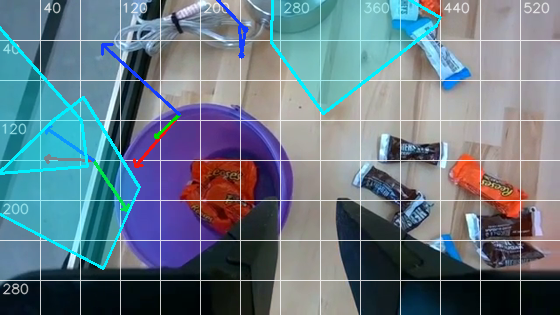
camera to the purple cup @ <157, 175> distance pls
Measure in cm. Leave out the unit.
28.3
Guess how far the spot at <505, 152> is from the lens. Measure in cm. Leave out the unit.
32.5
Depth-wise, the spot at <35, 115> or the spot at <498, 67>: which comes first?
spot at <498, 67>
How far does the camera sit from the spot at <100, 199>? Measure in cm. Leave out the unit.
34.2
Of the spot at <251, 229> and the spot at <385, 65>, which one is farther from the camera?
spot at <385, 65>
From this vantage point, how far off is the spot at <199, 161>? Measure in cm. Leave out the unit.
33.3
